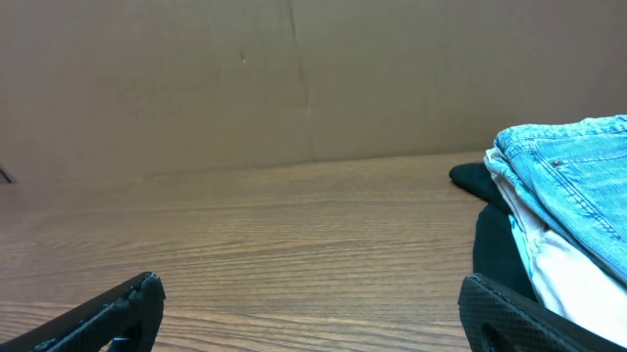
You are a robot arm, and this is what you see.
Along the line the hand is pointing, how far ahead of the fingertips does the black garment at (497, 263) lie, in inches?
The forward distance from the fingertips along the approach axis to the black garment at (497, 263) is 7.3 inches.
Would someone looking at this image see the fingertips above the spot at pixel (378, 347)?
Yep.
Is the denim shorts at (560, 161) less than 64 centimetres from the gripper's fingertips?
yep
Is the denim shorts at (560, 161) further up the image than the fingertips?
Yep.
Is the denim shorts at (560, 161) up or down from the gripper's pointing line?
For pointing at the denim shorts at (560, 161), the required vertical shift in gripper coordinates is down.
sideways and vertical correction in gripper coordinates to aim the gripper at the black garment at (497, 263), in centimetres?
The sideways and vertical offset from the gripper's axis to the black garment at (497, 263) is 18.9 centimetres right and 14.6 centimetres down.
